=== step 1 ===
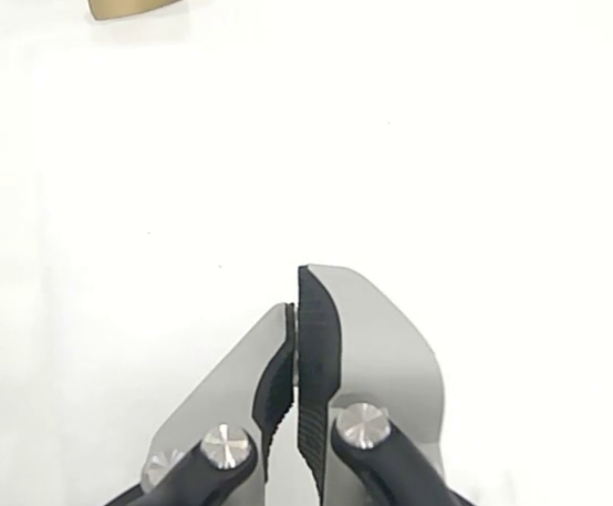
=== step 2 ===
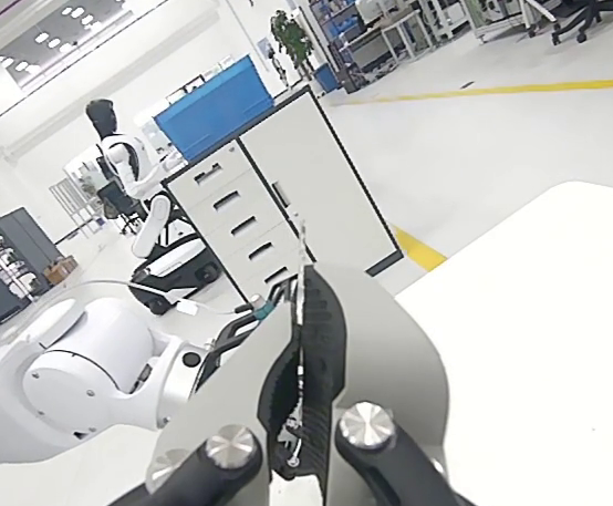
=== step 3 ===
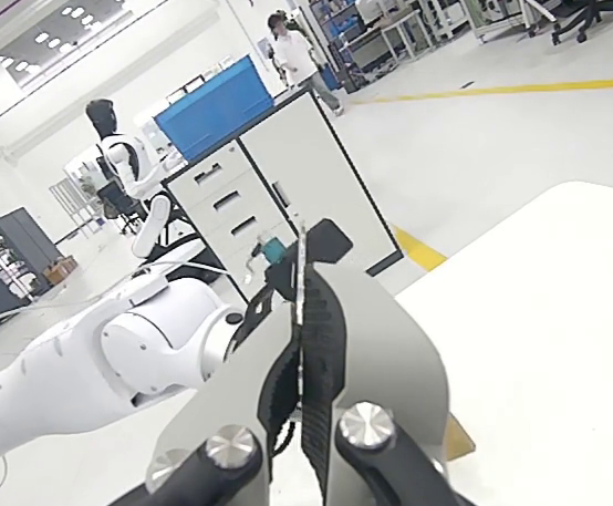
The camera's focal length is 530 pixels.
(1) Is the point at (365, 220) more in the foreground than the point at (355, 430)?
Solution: no
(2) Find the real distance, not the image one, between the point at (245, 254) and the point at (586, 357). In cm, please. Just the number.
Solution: 208.0
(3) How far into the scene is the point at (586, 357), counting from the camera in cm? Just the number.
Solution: 44.4
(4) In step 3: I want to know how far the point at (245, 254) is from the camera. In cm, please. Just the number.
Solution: 245.9
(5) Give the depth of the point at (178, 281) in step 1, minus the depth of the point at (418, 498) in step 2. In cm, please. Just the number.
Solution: 10.6
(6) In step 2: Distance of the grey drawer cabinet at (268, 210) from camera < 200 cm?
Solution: no
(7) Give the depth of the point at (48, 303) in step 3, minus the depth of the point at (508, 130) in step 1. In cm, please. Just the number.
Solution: 595.5
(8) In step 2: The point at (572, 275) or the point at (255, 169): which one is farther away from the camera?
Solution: point at (255, 169)
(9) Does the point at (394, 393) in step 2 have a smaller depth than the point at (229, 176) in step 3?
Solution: yes
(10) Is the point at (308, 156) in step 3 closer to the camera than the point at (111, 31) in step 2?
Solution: yes
